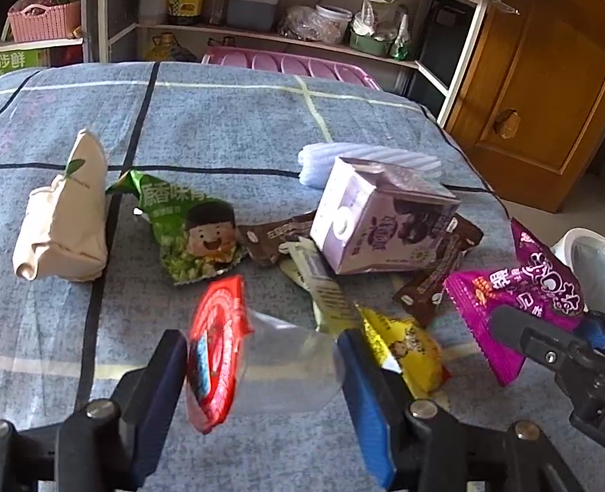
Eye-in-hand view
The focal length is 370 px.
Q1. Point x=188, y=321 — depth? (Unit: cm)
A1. About 16.7 centimetres

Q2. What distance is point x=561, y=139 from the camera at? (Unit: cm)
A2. About 119.1 centimetres

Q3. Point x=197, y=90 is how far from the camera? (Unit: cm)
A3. About 34.3 centimetres

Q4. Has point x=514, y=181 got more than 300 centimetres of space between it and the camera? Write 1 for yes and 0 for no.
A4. 0

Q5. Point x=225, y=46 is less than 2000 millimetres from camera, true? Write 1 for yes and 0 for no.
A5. 1

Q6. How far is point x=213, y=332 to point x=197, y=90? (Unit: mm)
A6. About 316 millimetres

